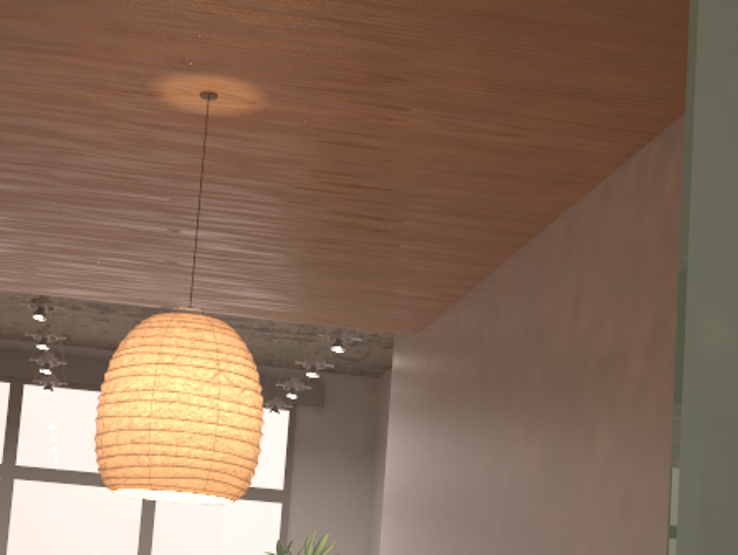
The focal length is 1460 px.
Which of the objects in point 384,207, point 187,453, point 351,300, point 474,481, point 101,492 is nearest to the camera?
point 187,453

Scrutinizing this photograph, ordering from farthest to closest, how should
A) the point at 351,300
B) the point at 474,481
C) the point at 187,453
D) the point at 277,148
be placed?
the point at 351,300 → the point at 474,481 → the point at 277,148 → the point at 187,453

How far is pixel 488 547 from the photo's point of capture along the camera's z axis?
16.1 ft

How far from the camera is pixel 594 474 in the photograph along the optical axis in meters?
3.99

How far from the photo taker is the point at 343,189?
448cm

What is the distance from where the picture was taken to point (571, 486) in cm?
417

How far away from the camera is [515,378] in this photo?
486 cm

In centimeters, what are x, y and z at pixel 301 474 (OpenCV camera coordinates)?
(-49, 145, 1068)

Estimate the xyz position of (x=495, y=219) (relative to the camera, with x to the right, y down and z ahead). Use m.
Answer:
(0.40, -0.18, 4.68)

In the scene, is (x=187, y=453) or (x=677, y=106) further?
(x=677, y=106)

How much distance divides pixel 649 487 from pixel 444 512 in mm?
2059

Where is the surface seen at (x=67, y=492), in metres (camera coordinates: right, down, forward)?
(-2.17, 1.54, 10.30)

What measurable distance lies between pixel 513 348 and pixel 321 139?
122cm

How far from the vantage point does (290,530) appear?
10.6m

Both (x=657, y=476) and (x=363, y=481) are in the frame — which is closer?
(x=657, y=476)

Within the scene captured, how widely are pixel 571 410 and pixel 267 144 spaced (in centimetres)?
116

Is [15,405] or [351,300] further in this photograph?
[15,405]

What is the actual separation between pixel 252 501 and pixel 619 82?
7.46 meters

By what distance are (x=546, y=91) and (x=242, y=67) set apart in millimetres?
739

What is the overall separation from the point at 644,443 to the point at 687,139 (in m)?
2.76

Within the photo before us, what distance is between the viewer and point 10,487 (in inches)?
403

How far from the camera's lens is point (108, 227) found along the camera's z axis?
5.08 m

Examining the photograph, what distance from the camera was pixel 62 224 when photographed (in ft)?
16.7
